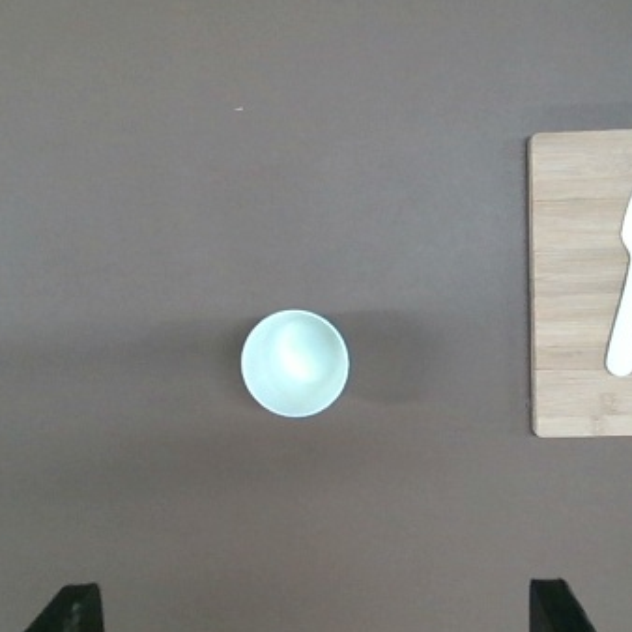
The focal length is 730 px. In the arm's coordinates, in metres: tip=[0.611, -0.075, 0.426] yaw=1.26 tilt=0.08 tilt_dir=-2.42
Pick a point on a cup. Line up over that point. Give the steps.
Cup: at (294, 354)
Where the gripper would land: (380, 361)
Offset right in the picture ≈ -0.067 m
Offset up in the picture ≈ 0.009 m
Picture right, in the arm's axes = (cos(yaw), sin(yaw)) = (cos(1.26), sin(1.26)) = (0.306, 0.952)
Picture up, in the arm's axes = (-sin(yaw), cos(yaw)) = (-0.952, 0.306)
Move = offset right × picture right + offset up × picture up = -0.067 × (0.306, 0.952) + 0.009 × (-0.952, 0.306) = (-0.029, -0.061) m
Target = tip + move = (0.611, -0.075) + (-0.029, -0.061) = (0.582, -0.136) m
Distance to move = √((-0.029)² + (-0.061)²) = 0.068 m
Already lined up (within 0.02 m)? 0.068 ≥ 0.02, so no
